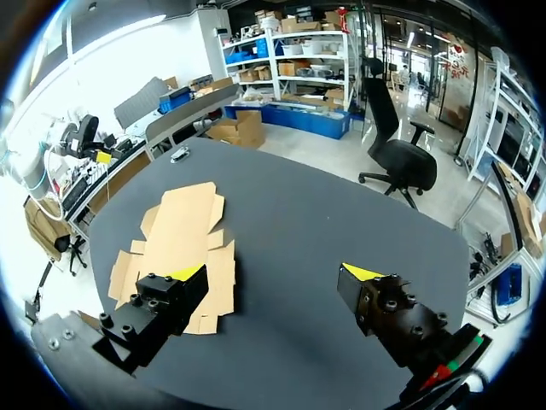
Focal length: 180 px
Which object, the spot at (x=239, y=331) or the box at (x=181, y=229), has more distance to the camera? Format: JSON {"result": "box at (x=181, y=229)"}
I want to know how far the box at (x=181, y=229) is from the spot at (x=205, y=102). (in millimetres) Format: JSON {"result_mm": 1970}
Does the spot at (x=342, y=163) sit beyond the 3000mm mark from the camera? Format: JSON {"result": false}
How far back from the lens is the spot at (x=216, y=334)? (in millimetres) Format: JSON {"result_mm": 234}
